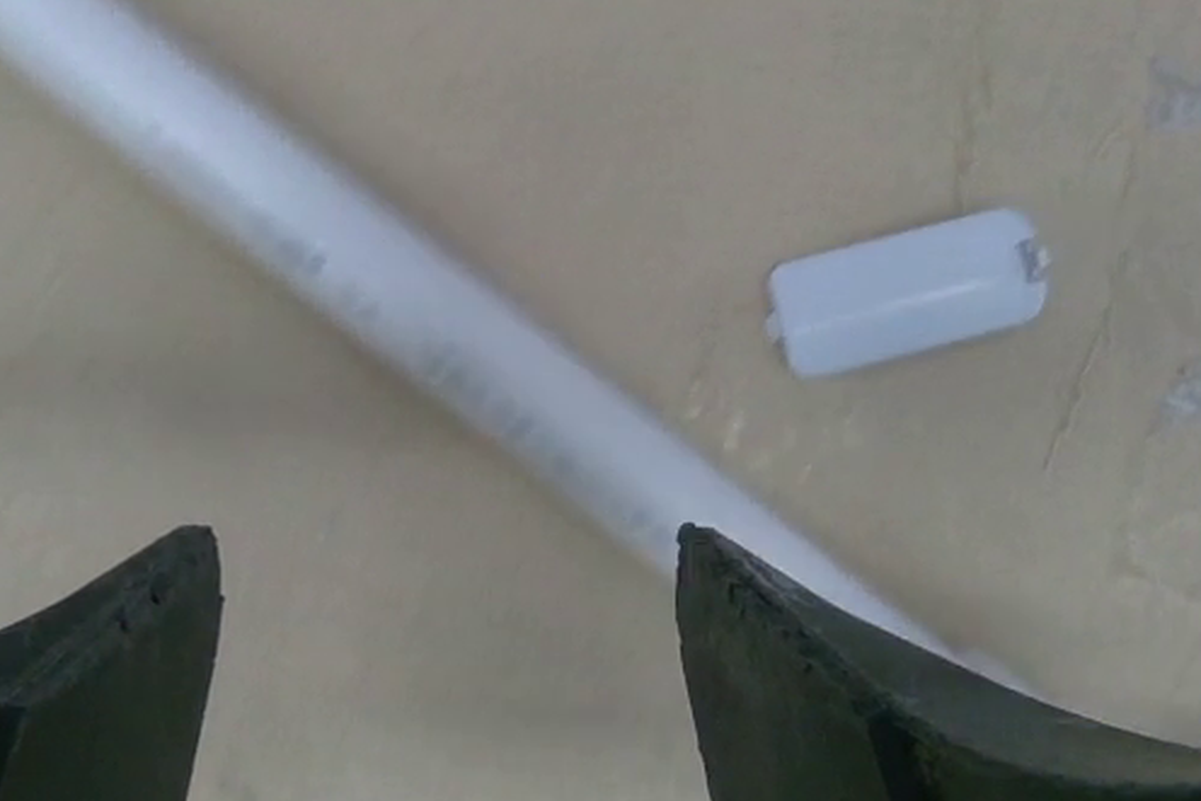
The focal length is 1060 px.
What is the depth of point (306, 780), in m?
0.24
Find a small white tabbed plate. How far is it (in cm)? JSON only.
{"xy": [938, 284], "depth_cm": 23.7}
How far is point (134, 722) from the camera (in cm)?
10.5
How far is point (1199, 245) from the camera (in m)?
0.25
